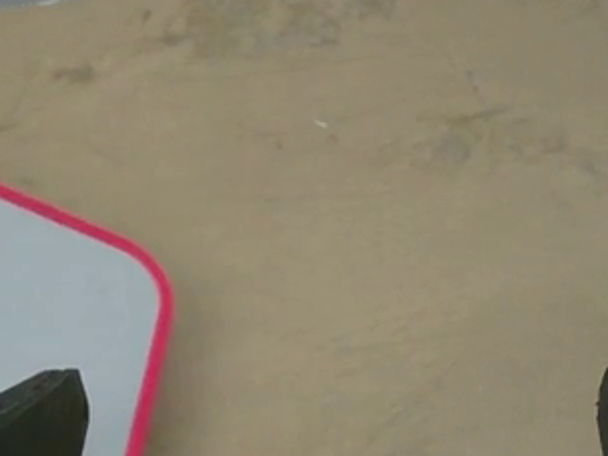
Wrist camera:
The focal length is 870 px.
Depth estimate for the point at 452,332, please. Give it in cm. about 37.1cm
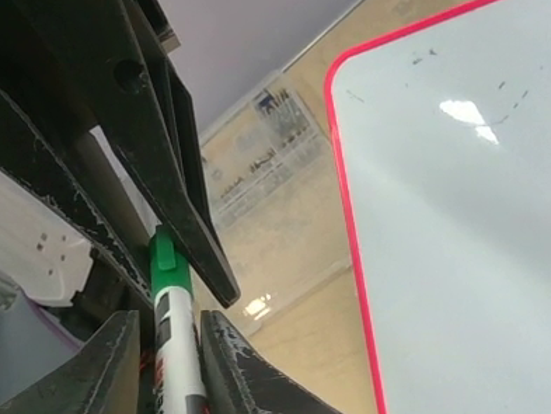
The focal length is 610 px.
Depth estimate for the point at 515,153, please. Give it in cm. about 36.8cm
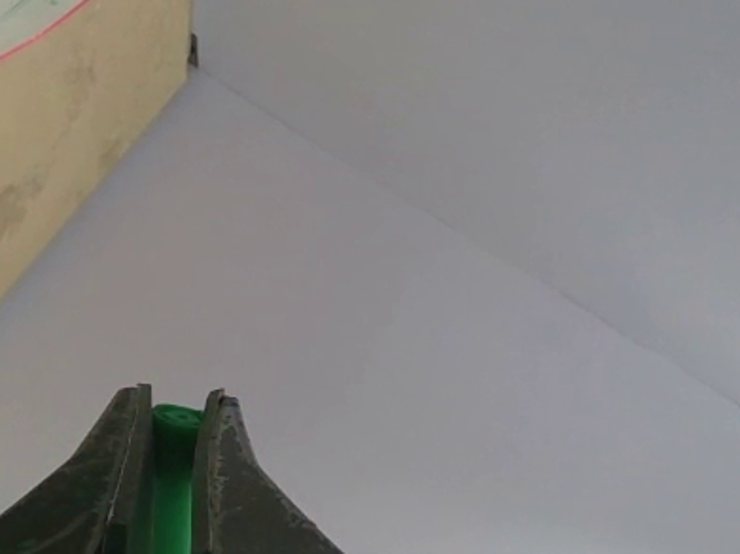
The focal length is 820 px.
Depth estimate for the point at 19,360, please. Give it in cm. about 82.4cm
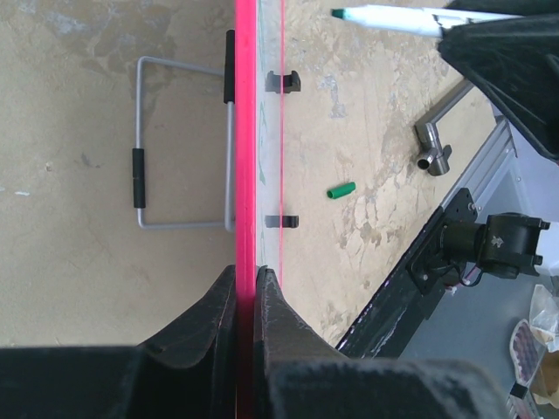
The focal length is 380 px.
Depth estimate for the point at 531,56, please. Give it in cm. about 13.7cm
